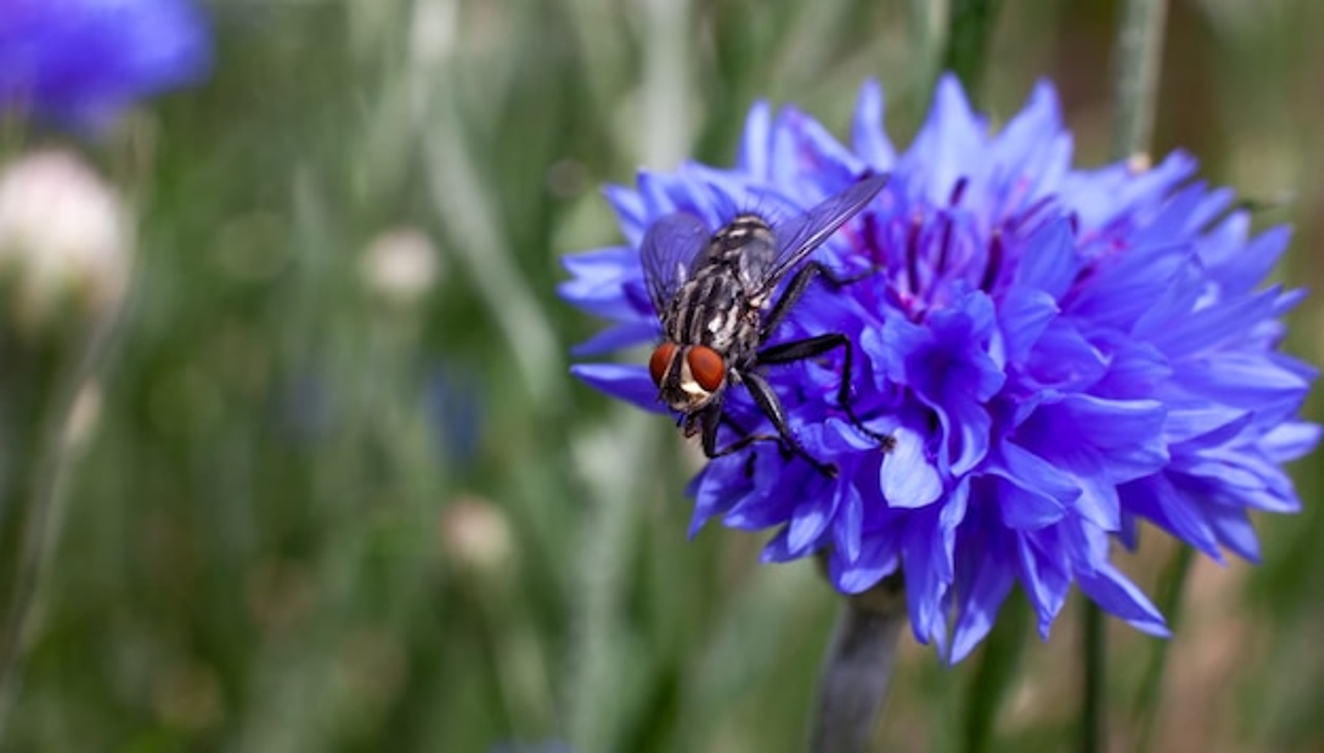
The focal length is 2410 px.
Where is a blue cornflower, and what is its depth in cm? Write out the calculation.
Location: (993, 364)
Endpoints: (567, 263), (1316, 434)
Apparent size = √((1316 - 567)² + (434 - 263)²) = 768 px
Actual size ≈ 3.5 cm
Depth = focal length · actual size / apparent size = 2410 · 3.5 / 768 = 11.0 cm
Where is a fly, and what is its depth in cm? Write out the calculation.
Location: (741, 314)
Endpoints: (705, 453), (764, 218)
Apparent size = √((764 - 705)² + (453 - 218)²) = 242 px
Actual size ≈ 1.2 cm
Depth = focal length · actual size / apparent size = 2410 · 1.2 / 242 = 12.0 cm
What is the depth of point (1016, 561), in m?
0.109
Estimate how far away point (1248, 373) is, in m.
0.111
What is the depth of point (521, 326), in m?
0.164
